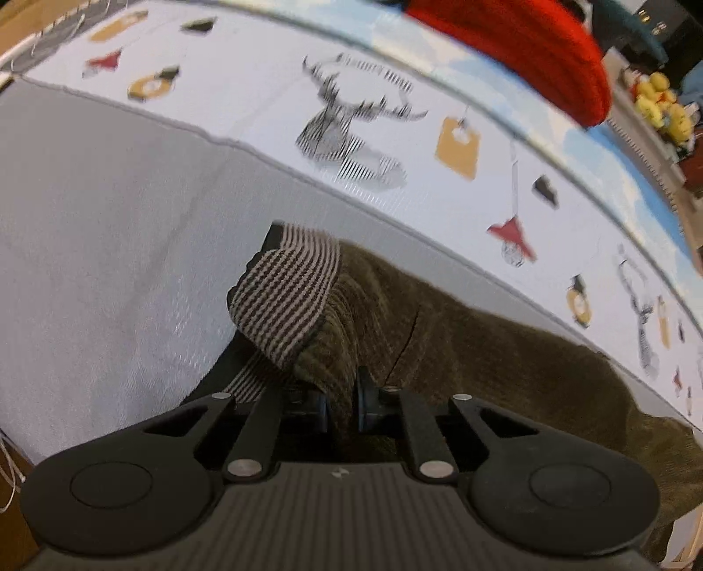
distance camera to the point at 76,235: 204mm
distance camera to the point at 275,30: 383mm
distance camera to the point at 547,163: 457mm
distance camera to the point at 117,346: 189mm
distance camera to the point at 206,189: 253mm
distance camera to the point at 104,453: 53mm
